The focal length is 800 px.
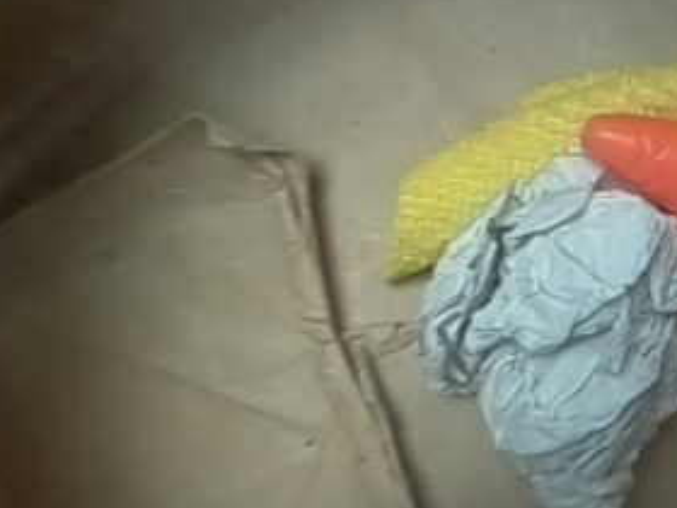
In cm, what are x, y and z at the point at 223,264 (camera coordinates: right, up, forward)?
(-2.4, -0.2, 17.0)

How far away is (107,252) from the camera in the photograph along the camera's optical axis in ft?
0.578

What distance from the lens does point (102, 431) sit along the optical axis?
175 mm

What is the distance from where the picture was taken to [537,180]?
0.461ft

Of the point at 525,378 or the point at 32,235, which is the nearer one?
the point at 525,378

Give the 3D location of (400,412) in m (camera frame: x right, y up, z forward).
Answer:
(0.013, -0.032, 0.161)

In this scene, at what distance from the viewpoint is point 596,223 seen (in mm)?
130

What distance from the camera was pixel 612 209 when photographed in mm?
130

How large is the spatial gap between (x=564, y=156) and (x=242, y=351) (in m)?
0.075

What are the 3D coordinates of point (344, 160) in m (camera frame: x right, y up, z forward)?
(0.001, 0.019, 0.165)

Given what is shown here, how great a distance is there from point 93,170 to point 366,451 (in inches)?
3.32

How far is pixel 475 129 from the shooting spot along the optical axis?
0.158 m

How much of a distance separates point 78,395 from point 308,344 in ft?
0.182

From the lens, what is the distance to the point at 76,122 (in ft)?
0.563

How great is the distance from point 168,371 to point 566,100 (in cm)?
9.7

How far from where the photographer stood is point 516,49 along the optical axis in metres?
0.158

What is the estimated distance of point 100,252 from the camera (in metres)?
0.177

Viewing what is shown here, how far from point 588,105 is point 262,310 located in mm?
74

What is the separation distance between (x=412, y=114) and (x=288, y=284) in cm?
4.1
